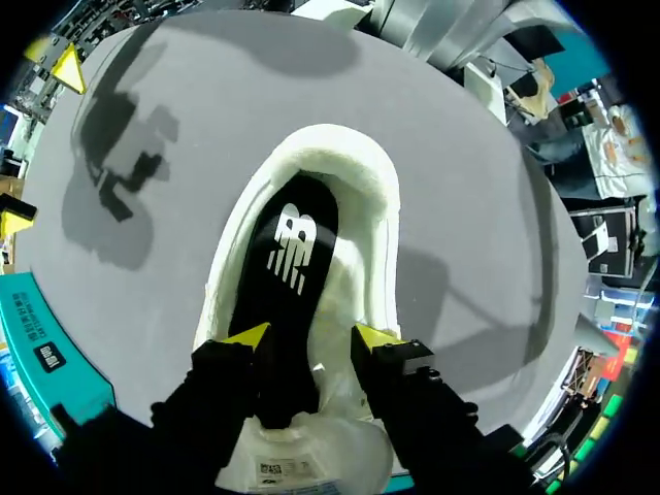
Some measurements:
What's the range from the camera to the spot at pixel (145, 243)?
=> 6.6 inches
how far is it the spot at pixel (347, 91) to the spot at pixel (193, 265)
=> 9.2 inches
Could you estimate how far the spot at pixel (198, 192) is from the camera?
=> 6.9 inches
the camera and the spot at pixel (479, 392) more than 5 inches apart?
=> yes
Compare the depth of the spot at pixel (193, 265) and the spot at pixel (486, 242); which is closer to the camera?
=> the spot at pixel (193, 265)
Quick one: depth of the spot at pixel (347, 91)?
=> 7.4 inches
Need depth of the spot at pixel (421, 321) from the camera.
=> 7.8 inches
